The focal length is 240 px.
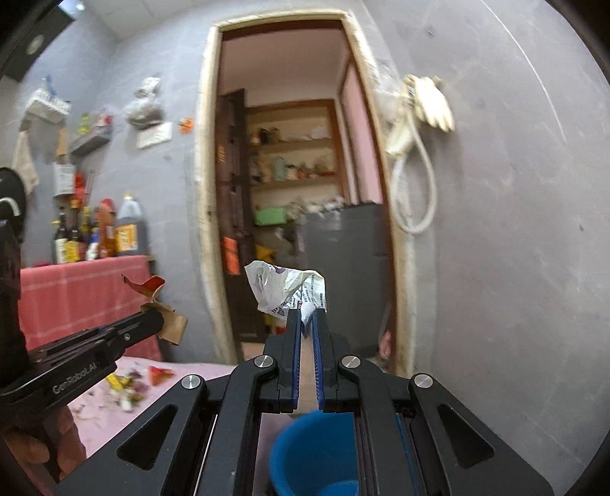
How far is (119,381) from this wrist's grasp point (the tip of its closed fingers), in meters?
0.39

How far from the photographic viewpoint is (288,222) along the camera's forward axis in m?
1.84

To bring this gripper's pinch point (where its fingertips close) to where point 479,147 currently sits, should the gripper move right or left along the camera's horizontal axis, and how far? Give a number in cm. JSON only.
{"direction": "right", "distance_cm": 46.6}

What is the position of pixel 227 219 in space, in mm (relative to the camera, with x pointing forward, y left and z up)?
(1585, 529, 249)

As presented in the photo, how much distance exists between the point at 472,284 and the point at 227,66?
223.8 centimetres

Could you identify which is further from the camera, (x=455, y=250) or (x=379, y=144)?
(x=379, y=144)

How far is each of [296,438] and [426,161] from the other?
31.49 inches

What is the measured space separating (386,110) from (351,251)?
69.9cm

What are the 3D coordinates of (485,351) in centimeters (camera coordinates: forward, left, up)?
(47.9, -52.6, -28.0)

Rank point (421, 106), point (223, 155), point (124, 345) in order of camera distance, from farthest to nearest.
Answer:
point (223, 155)
point (421, 106)
point (124, 345)

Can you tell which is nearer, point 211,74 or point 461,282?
point 461,282

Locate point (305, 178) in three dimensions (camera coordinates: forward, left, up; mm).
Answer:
(2034, -27, 684)

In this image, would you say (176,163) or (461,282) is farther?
(176,163)

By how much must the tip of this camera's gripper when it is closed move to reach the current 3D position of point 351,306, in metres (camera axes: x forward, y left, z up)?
(1.054, -0.253, -0.234)

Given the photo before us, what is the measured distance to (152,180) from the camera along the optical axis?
2.492 ft

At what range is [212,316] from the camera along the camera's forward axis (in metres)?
0.80

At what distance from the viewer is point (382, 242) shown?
117.8cm

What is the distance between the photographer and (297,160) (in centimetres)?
208.0

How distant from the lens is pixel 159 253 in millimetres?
776

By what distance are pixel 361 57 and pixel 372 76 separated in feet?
0.44

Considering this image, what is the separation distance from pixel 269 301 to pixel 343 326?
3.736 ft

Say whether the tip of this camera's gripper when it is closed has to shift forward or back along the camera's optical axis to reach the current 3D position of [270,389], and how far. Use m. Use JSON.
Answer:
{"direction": "back", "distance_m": 0.061}

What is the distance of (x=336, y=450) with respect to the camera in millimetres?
349

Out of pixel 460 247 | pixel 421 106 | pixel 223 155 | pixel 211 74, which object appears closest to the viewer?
pixel 421 106

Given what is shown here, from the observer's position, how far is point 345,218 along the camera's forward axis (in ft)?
3.81

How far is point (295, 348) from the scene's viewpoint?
0.09m

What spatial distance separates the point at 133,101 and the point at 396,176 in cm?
121.6
